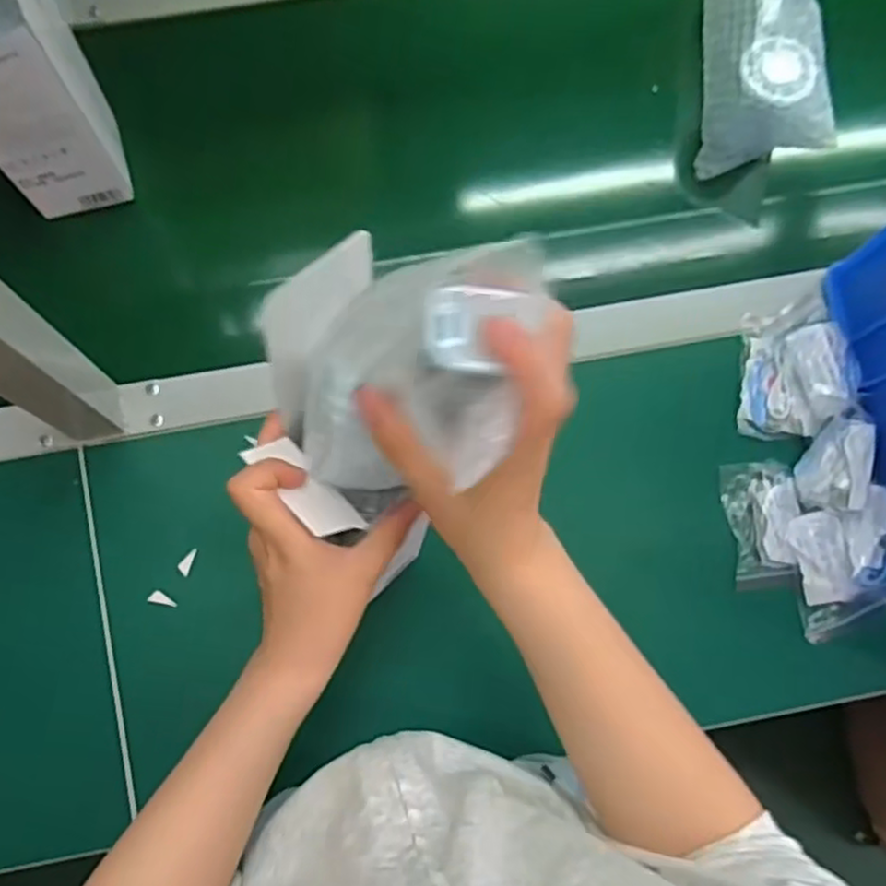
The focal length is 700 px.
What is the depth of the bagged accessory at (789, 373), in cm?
54.9
